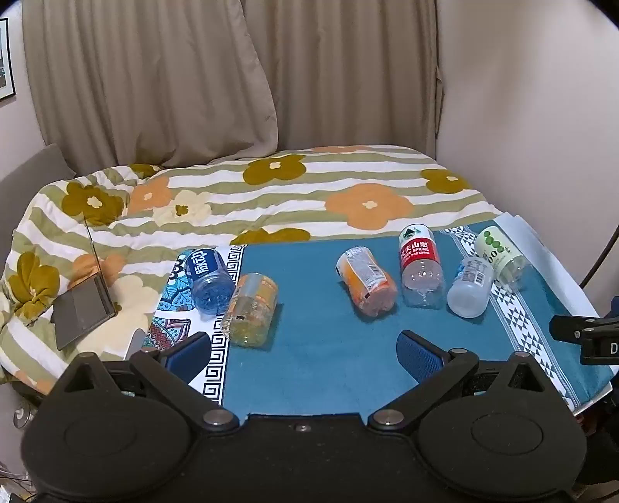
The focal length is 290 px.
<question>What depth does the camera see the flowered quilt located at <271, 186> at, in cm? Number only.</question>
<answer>104.9</answer>
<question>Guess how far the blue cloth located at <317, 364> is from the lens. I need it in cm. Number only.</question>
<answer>33.3</answer>
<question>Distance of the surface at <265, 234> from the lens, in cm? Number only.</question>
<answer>85.0</answer>
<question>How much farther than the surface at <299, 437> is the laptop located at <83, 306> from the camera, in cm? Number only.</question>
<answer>60.0</answer>
